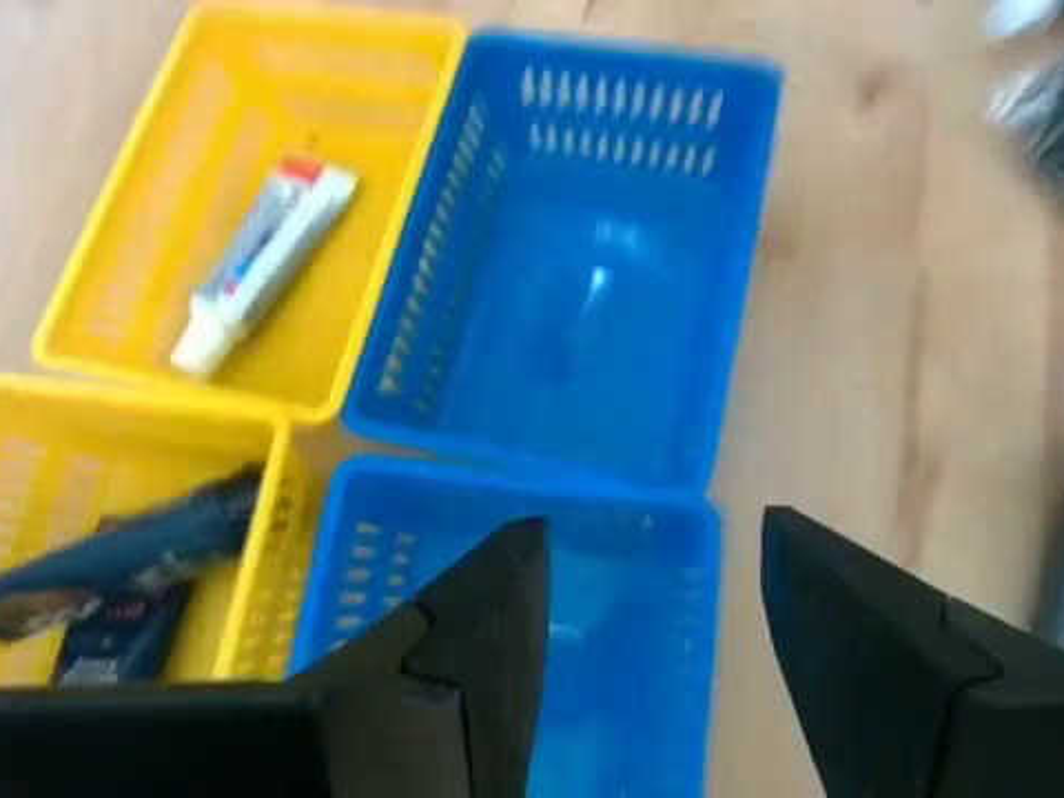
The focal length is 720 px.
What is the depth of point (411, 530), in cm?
22.7
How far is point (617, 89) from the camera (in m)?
0.254
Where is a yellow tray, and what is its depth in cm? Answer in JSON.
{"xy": [315, 80], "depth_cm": 28.7}
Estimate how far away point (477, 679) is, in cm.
6.4
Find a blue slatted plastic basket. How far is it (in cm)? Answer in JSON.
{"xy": [550, 342], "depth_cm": 27.4}
